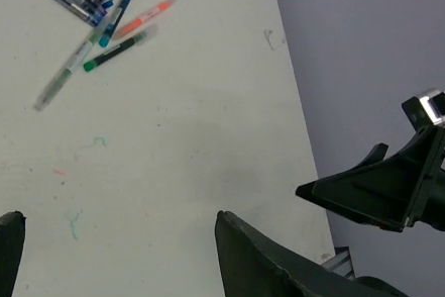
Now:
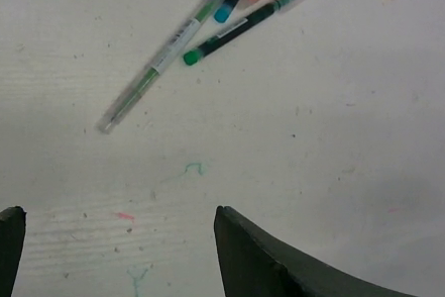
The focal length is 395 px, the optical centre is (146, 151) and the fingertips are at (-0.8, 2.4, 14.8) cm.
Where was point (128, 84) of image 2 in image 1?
[51, 79]
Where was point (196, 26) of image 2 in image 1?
[90, 46]
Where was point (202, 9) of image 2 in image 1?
[91, 36]
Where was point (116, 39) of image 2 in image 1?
[40, 50]
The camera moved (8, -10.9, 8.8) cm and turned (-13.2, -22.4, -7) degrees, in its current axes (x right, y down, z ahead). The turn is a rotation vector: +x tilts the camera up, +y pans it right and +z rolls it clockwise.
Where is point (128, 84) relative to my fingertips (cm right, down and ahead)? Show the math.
Same point in image 1: (51, 79)
Lens distortion: small
Corrected for the turn = (51, 79) rotated by (13.2, 22.4, 7) degrees = (223, -23)
Parallax in y = -23 - 84 = -107 px
Pixels from centre = -23 - 151 = -174 px
Depth = (focal length * move down - pixels from centre * move ahead) / parallax = (395 * (-10.9) - (-174) * 8.8) / (-107) = (-4305.5 - (-1531.2)) / (-107) = -2774.3 / (-107) = 25.9 cm
Right of the camera = (x - centre x) * depth / focal length = (128 - 146) * 25.9 / 395 = -1.2 cm
Down from the camera = (y - centre y) * depth / focal length = (84 - 151) * 25.9 / 395 = -4.4 cm
From the fingertips = (right, down, depth) - fingertips = (-1.2, -4.4, 25.9) - (-0.8, 2.4, 14.8) = (-0.4, -6.8, 11.1) cm
If I closed now, would that point be between the fingertips? no
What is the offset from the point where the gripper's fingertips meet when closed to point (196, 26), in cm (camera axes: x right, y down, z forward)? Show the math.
Same point in image 1: (90, 46)
Lens distortion: small
Corrected for the turn = (90, 46) rotated by (13.2, 22.4, 7) degrees = (271, -63)
Parallax in y = -63 - 26 = -89 px
Pixels from centre = -63 - 151 = -214 px
Depth = (focal length * move down - pixels from centre * move ahead) / parallax = (395 * (-10.9) - (-214) * 8.8) / (-89) = (-4305.5 - (-1883.2)) / (-89) = -2422.3 / (-89) = 27.2 cm
Right of the camera = (x - centre x) * depth / focal length = (196 - 146) * 27.2 / 395 = 3.4 cm
Down from the camera = (y - centre y) * depth / focal length = (26 - 151) * 27.2 / 395 = -8.6 cm
From the fingertips = (right, down, depth) - fingertips = (3.4, -8.6, 27.2) - (-0.8, 2.4, 14.8) = (4.2, -11.0, 12.4) cm
If I closed now, would that point be between the fingertips? no
